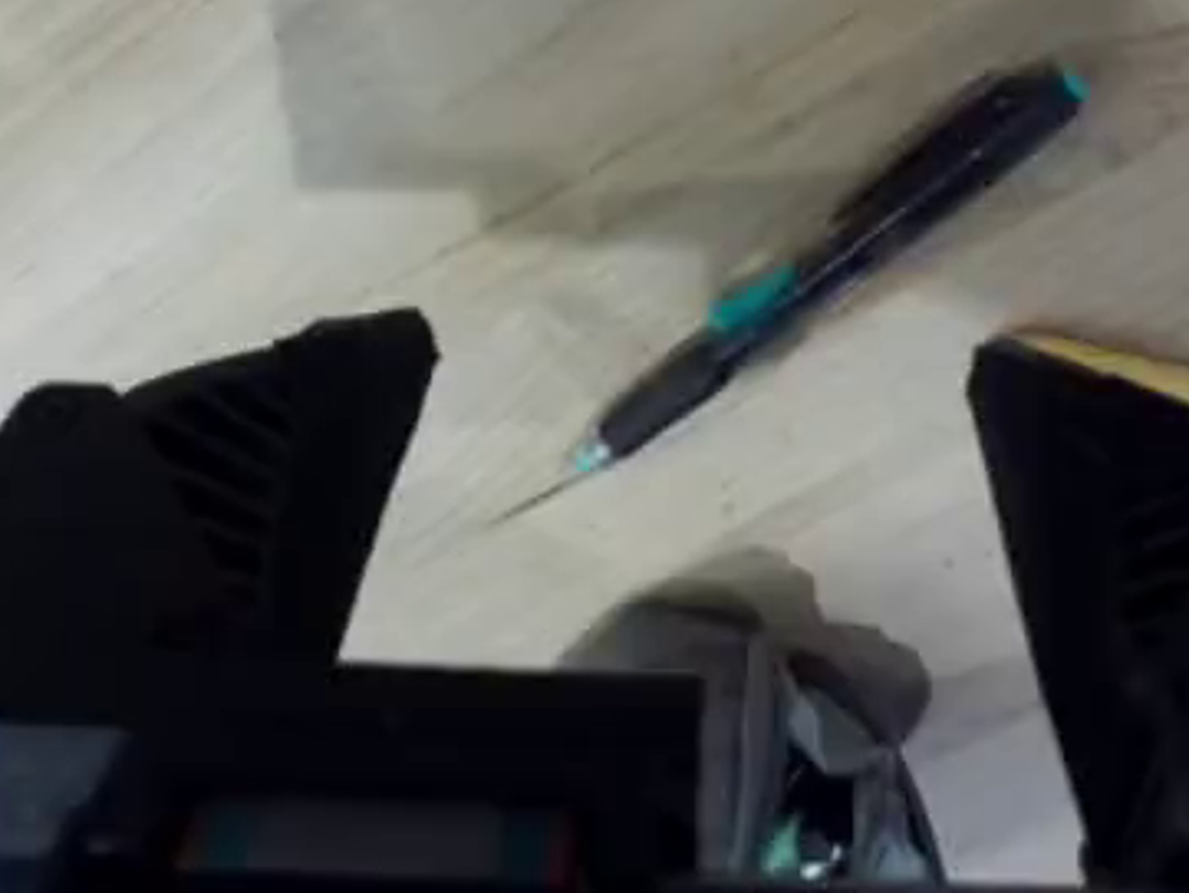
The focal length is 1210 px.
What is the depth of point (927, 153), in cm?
23.9
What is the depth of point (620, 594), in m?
0.312
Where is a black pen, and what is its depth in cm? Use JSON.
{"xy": [1016, 107], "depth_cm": 23.1}
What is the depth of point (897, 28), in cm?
23.7
